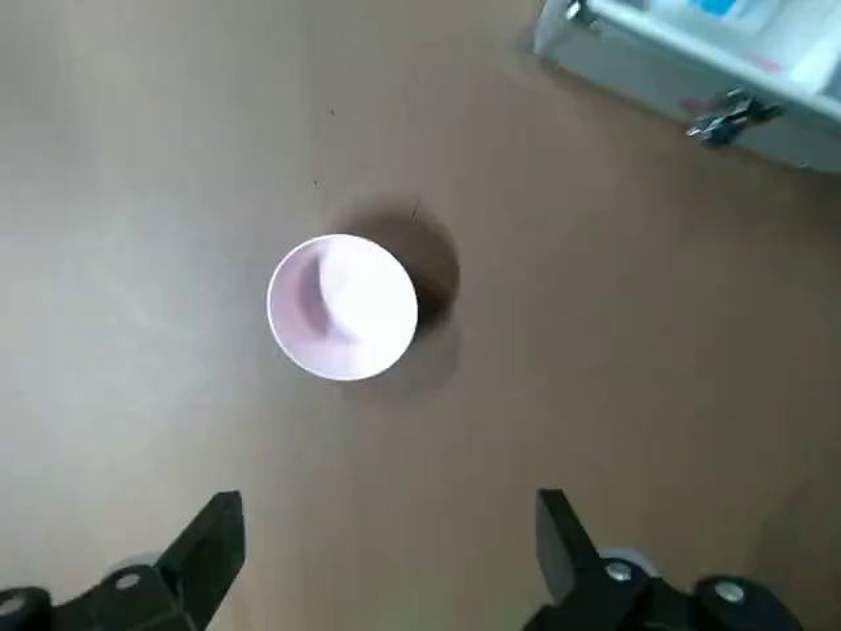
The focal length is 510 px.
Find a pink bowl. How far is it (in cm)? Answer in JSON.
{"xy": [339, 296], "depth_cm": 46.8}
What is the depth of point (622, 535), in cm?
52.5
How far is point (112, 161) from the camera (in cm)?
44.1
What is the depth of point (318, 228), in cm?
45.3
